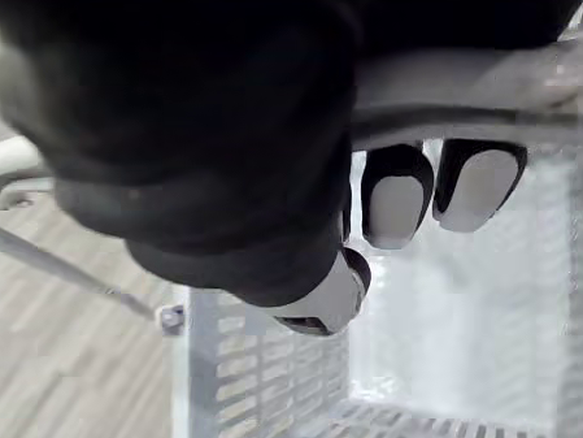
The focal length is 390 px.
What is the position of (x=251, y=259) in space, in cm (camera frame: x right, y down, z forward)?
(-0.7, 0.7, 7.2)

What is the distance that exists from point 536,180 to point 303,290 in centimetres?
29.9

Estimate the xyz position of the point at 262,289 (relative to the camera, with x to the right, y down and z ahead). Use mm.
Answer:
(-6, 14, 79)

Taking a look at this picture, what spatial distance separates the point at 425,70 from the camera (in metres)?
0.07

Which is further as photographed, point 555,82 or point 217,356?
point 217,356

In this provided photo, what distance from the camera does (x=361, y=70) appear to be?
70 millimetres

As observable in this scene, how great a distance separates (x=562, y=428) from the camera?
26.6 cm

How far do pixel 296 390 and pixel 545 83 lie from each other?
297mm

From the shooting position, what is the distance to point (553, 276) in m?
0.29

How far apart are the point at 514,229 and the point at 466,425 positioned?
6.30 inches

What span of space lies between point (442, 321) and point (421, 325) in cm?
1.8

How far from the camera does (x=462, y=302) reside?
1.042ft

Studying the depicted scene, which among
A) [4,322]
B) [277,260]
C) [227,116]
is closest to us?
[227,116]

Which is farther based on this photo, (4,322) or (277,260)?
(4,322)

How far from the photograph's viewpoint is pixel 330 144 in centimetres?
6.3

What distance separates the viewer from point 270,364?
0.29 meters

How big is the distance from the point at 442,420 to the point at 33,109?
34.2 centimetres

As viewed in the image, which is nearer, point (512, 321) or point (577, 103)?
point (577, 103)

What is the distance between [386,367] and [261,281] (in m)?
0.30

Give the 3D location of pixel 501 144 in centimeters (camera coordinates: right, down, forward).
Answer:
(4.3, -1.5, 7.9)

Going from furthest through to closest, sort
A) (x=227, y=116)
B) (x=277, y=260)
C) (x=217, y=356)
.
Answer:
(x=217, y=356)
(x=277, y=260)
(x=227, y=116)

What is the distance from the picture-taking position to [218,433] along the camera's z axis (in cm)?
25.2

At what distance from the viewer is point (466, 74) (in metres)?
0.07
